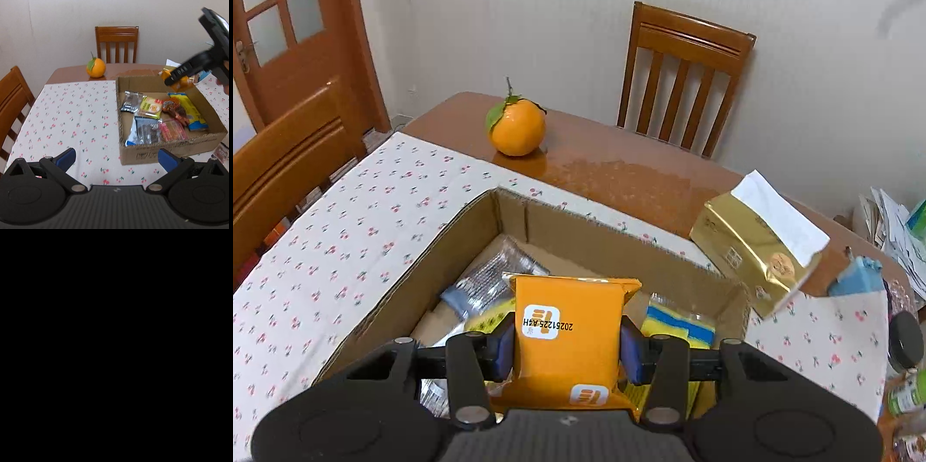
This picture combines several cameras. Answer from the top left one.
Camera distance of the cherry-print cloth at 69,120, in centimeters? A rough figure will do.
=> Approximately 35 centimeters.
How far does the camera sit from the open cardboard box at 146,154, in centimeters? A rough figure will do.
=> About 23 centimeters from the camera.
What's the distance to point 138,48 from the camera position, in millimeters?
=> Looks like 1165 millimeters.
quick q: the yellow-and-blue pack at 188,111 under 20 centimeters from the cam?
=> no
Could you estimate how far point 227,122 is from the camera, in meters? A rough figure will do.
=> Approximately 0.34 meters.
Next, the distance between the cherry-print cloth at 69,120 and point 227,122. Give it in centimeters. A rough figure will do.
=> I'd say 53 centimeters.
